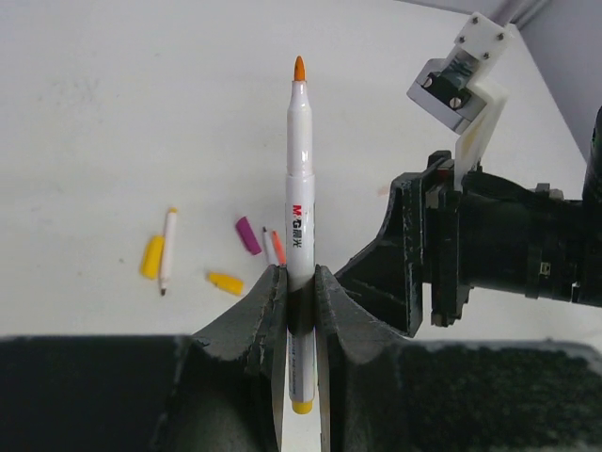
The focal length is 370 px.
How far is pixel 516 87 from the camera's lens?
2.314 ft

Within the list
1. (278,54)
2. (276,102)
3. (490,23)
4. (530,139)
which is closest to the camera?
(490,23)

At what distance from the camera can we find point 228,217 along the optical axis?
397 mm

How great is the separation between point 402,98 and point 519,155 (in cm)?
23.9

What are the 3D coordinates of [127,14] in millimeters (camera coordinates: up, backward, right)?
(262, -445, -212)

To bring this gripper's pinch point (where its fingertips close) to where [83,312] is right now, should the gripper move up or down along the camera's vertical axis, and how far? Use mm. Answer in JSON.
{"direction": "down", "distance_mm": 53}

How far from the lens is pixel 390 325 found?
0.787ft

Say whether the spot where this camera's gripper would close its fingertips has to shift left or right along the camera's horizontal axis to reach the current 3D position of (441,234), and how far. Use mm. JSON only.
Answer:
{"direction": "right", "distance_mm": 77}

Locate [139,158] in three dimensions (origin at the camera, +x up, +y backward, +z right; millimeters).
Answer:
(75, -385, -170)

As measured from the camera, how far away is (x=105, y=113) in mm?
389

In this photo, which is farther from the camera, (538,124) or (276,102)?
(538,124)

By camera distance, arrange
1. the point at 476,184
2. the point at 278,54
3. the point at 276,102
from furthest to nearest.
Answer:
the point at 278,54 → the point at 276,102 → the point at 476,184

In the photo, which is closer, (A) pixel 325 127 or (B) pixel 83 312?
(B) pixel 83 312

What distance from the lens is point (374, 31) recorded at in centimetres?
60.7

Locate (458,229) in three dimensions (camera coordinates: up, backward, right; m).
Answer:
(0.000, -0.198, 0.085)

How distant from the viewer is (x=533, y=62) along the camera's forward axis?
0.768 metres

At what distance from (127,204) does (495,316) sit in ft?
1.520

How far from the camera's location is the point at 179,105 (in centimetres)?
42.5

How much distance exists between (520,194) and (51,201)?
0.380 metres

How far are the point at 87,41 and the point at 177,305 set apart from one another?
0.317m

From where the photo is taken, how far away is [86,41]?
41.1cm

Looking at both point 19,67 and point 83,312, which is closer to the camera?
point 83,312

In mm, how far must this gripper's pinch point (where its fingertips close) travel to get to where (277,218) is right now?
270

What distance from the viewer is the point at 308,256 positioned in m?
0.130

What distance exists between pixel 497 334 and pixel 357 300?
316 mm

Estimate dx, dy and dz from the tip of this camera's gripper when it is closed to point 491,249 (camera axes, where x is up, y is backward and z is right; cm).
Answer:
(0.7, -5.2, 10.4)
